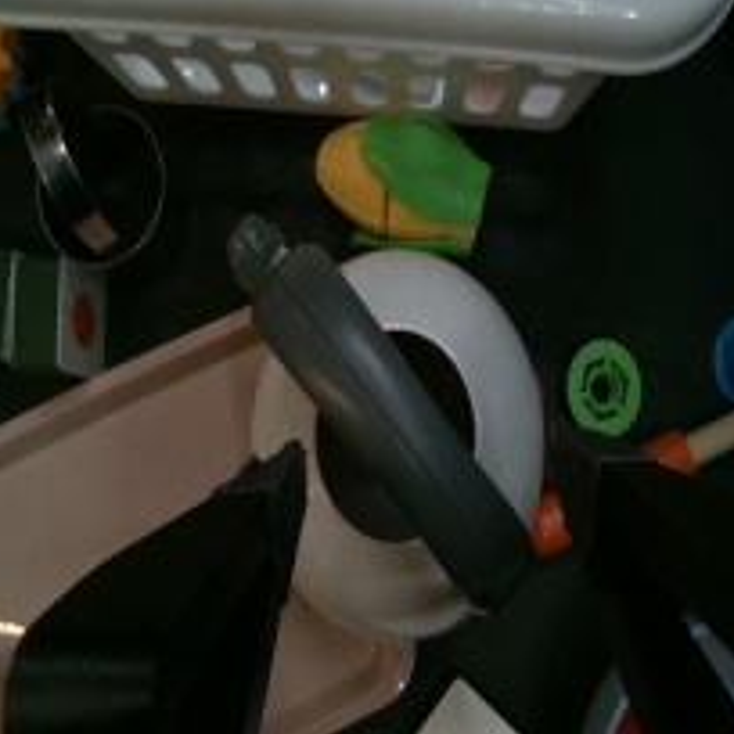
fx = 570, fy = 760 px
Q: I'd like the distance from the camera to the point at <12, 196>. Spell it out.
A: Twenty-eight centimetres.
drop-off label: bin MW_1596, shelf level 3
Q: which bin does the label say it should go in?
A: bin MW_1596
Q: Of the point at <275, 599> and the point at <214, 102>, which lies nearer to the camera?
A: The point at <275, 599>.
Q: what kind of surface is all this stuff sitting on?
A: a dark, black surface
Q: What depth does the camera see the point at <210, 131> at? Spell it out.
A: Twenty-eight centimetres.
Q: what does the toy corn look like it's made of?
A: it looks like it's made of plastic.
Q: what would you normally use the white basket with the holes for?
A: holding or storing things
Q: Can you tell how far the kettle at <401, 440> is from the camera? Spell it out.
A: Thirteen centimetres.
